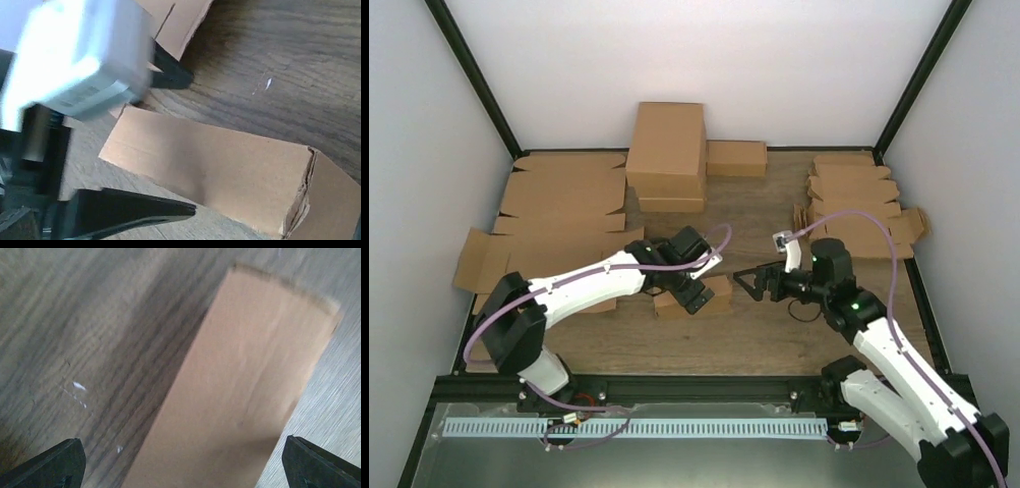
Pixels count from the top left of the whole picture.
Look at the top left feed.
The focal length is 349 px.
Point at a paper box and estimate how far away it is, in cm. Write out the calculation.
Location: (219, 169)
Edges: (220, 213), (248, 134)
Apparent size = √((248 - 220)² + (213 - 134)²) = 84 px
Real size ≈ 5.0 cm
Depth = focal length × real size / apparent size = 349 × 5.0 / 84 = 20.8 cm
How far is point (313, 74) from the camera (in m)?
0.305
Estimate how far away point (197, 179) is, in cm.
22.0
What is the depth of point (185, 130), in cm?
24.7
